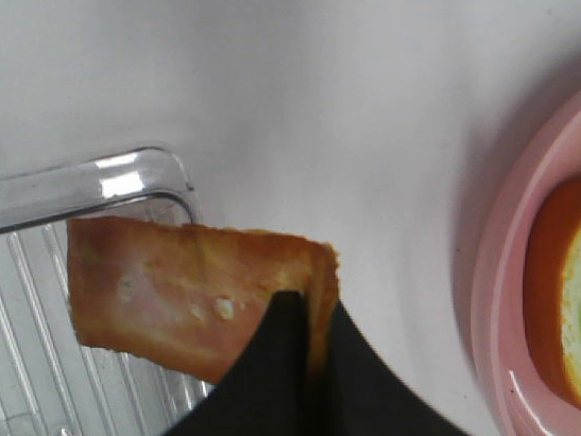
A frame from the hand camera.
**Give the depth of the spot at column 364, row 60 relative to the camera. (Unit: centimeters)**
It's roughly 19 cm from the lens.

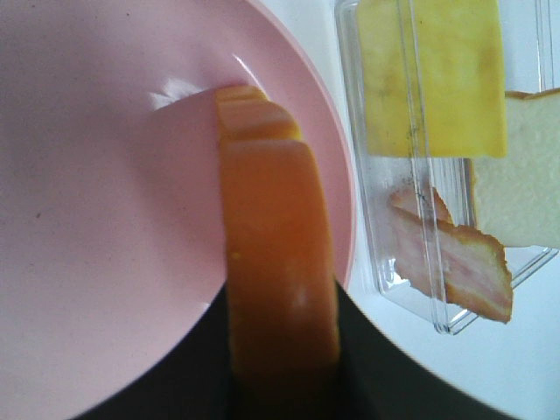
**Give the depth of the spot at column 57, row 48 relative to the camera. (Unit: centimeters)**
It's roughly 15 cm from the lens.

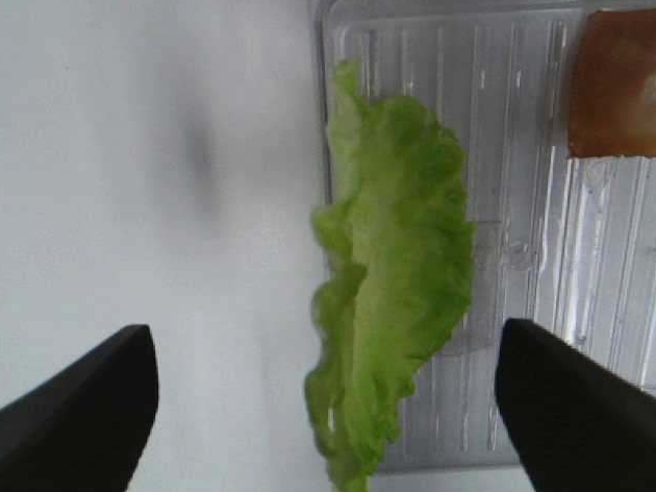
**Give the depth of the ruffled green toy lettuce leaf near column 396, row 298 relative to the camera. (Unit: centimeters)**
It's roughly 17 cm from the lens.

